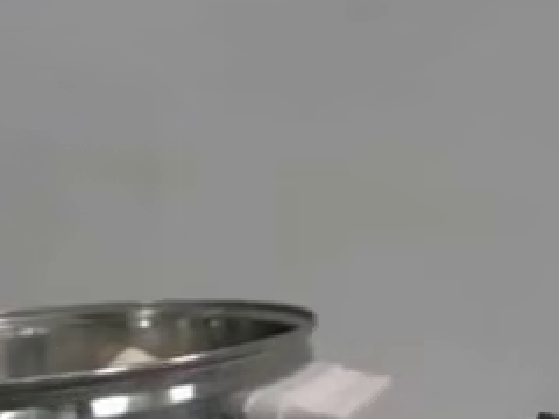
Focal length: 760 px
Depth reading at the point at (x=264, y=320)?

about 18.5 inches

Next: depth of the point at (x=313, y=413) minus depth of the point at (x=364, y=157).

about -14.2 inches

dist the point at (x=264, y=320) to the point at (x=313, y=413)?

about 5.5 inches

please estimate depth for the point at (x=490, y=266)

about 25.8 inches

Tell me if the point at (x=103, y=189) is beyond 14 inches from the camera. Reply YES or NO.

YES

